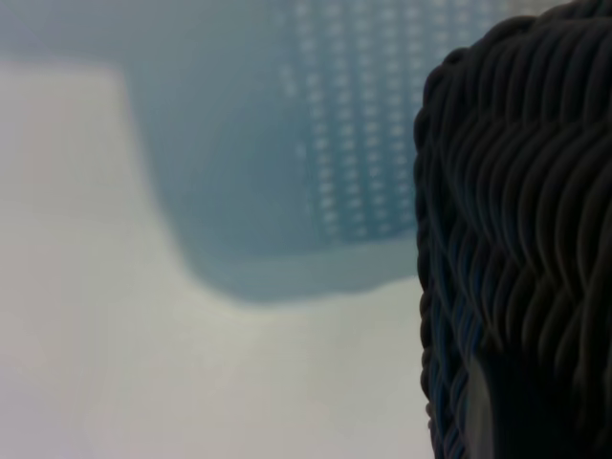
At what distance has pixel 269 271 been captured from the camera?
23.4 centimetres

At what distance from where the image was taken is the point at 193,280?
221mm

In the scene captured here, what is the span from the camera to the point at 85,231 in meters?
0.196

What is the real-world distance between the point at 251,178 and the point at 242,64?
0.154 feet

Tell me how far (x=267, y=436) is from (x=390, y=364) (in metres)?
0.081

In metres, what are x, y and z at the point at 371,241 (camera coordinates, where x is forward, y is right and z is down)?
(0.254, 0.031, 0.013)

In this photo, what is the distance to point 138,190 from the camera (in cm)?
19.5

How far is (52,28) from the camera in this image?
0.540 ft

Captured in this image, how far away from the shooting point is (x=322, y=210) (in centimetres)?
23.6

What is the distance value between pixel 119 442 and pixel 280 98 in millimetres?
180

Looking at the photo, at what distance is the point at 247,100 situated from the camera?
0.200 m

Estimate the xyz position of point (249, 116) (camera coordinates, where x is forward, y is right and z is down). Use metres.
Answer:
(0.203, -0.026, -0.041)

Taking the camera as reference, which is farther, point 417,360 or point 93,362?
point 417,360

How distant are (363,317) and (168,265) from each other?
0.112m

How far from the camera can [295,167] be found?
0.221m

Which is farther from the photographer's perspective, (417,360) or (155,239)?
(417,360)

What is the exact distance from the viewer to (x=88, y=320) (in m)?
0.212

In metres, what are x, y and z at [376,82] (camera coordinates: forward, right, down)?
(0.222, 0.029, -0.060)

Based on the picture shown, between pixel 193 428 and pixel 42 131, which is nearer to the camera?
pixel 42 131

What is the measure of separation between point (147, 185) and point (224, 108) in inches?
1.70

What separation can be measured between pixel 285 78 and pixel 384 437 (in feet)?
0.763
